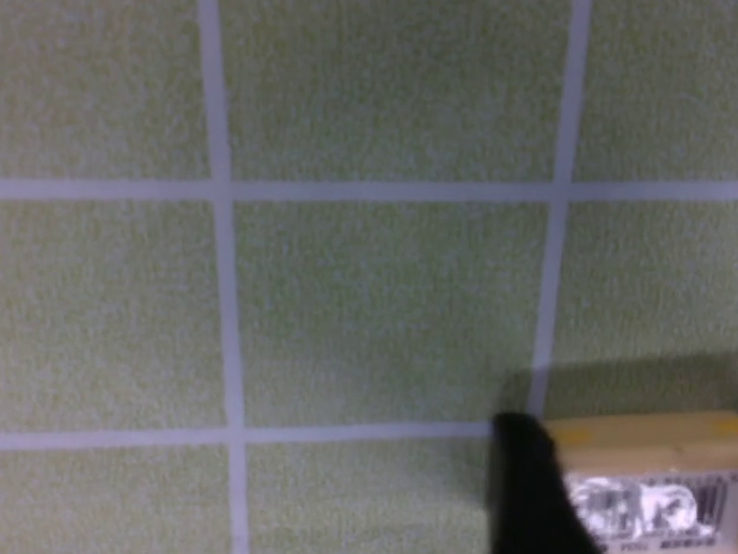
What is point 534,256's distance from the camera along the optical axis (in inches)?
4.56

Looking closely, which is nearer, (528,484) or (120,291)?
(528,484)

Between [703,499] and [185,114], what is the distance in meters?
0.100

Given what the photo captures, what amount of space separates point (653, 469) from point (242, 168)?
3.12 inches

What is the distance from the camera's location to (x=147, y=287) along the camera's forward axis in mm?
113

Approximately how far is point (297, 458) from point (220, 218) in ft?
0.145

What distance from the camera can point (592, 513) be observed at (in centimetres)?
11.6

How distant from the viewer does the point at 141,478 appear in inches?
4.88

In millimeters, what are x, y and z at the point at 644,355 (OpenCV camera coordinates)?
(46, 13, 123)

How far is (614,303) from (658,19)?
0.044m

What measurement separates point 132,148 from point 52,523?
0.223 feet

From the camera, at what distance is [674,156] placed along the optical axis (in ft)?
0.367

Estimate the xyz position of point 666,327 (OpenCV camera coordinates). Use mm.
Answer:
(50, 8, 122)

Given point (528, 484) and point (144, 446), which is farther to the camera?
point (144, 446)

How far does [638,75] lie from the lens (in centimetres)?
10.8

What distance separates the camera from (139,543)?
5.05 inches

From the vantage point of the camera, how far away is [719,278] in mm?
119

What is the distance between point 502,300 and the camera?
0.387ft

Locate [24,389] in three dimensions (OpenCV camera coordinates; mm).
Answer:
(-56, 18, 117)

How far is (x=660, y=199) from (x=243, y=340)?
0.070 m
